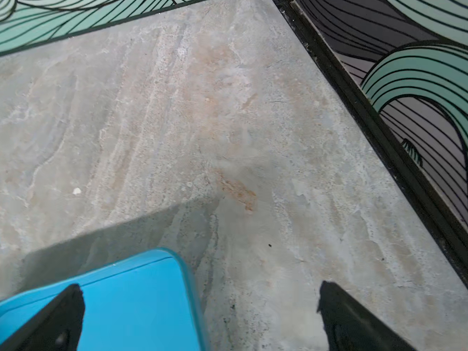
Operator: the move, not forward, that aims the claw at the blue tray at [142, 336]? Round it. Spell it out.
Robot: Left: five centimetres; down: twelve centimetres
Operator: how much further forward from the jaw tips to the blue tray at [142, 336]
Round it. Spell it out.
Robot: Five centimetres
